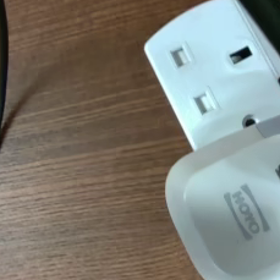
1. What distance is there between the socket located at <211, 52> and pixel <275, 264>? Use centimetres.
~8.5 cm
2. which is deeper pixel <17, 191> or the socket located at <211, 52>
That would be pixel <17, 191>.
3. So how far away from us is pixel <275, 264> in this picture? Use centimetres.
12.8 cm or so.
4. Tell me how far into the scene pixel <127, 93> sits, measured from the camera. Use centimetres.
Approximately 19.9 cm.
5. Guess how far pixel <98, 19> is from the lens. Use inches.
8.0 in.
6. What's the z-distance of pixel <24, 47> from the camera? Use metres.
0.213 m, roughly.
